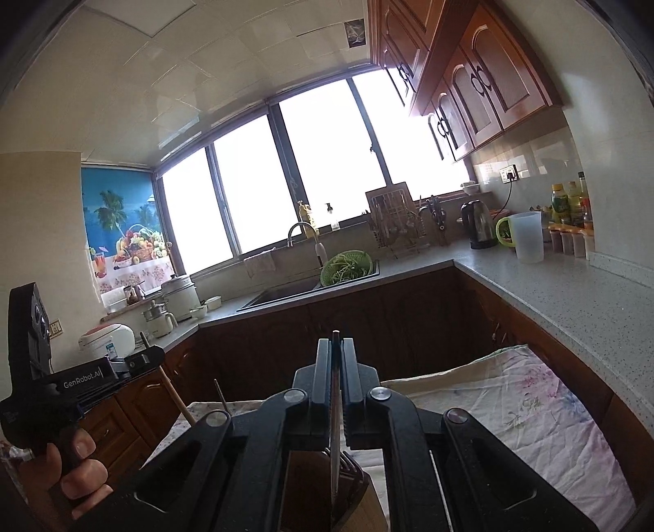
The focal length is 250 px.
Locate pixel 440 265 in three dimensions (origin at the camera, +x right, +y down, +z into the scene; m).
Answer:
(0.484, -0.068, 1.052)

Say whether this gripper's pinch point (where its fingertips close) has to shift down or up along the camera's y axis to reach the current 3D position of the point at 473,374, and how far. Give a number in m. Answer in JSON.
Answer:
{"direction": "down", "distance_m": 0.129}

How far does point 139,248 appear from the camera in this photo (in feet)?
5.461

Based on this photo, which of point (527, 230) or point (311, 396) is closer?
point (311, 396)

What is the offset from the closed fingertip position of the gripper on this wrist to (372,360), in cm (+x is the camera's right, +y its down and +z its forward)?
(20.2, 36.7, 109.0)

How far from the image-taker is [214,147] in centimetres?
185.2

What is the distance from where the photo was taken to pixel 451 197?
155.6 cm

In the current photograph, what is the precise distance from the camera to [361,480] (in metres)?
0.146

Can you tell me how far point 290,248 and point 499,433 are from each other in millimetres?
1636

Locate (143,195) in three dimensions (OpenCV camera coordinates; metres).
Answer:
(-1.764, -0.793, 1.763)

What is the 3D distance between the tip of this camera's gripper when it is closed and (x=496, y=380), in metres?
0.375

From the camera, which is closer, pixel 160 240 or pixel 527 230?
pixel 527 230

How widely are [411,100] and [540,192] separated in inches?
36.05

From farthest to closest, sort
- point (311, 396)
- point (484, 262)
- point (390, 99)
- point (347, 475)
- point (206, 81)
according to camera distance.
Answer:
point (390, 99) → point (206, 81) → point (484, 262) → point (347, 475) → point (311, 396)

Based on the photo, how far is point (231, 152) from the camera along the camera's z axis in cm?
185.1

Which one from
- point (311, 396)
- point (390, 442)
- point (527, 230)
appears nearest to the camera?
point (390, 442)

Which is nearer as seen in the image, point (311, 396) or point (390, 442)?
point (390, 442)

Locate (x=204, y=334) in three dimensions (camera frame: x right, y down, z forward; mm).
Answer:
(-770, 327, 1360)

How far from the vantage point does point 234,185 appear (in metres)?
1.920

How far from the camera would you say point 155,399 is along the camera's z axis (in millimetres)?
889

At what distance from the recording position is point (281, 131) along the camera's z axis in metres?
1.729

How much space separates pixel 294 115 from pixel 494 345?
79.64 inches

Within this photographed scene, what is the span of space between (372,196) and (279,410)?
1580mm

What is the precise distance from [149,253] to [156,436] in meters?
1.576

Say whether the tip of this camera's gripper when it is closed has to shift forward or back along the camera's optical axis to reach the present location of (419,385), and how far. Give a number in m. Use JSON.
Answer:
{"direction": "forward", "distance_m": 0.275}

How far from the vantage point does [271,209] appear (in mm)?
1914

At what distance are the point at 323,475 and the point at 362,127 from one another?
6.551 ft
